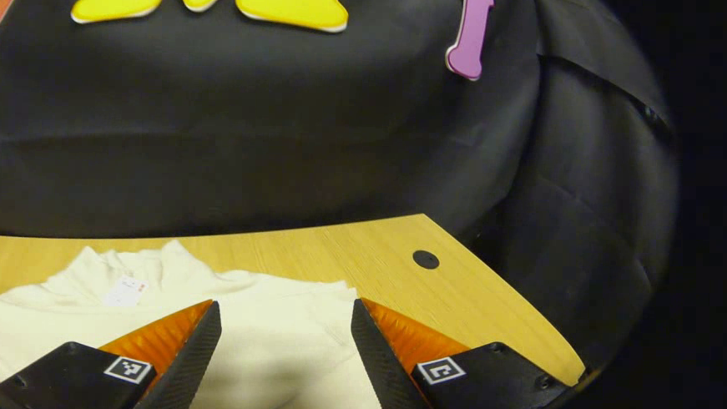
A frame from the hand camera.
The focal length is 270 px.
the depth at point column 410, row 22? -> 32.5 cm
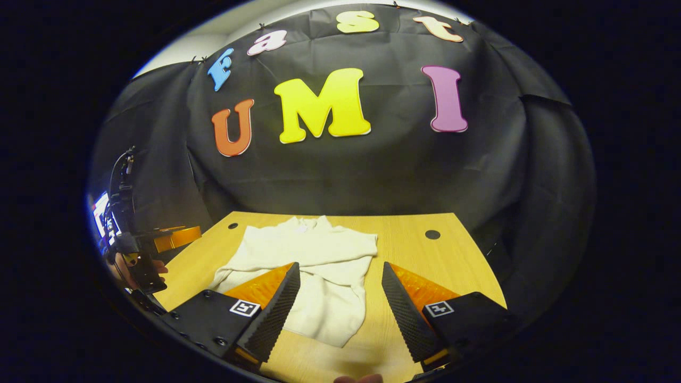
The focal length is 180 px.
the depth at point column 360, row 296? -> 31.8 cm
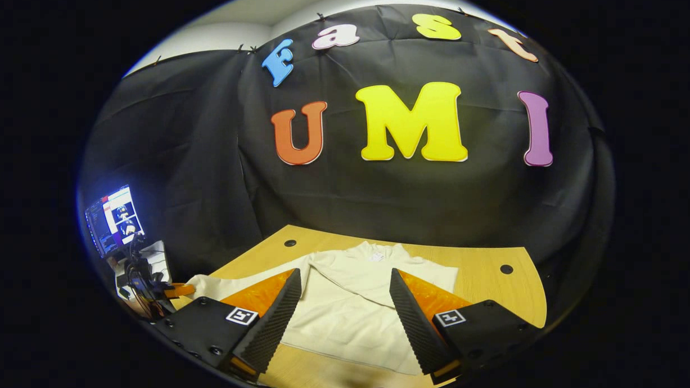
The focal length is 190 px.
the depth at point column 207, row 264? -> 85.3 cm
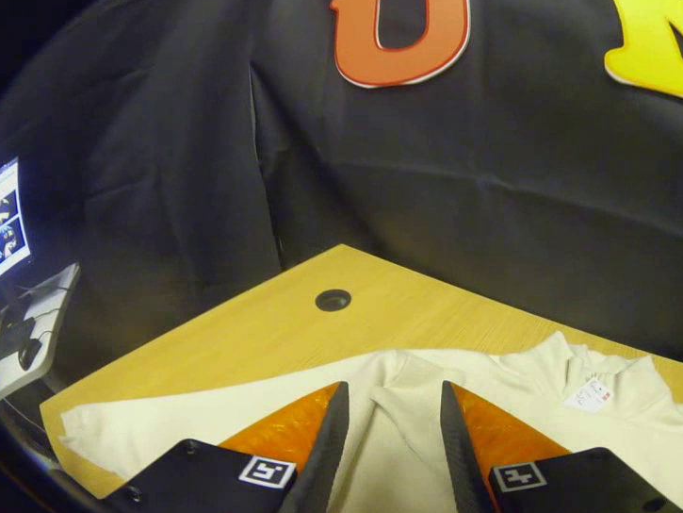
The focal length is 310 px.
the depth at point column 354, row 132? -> 50.9 cm
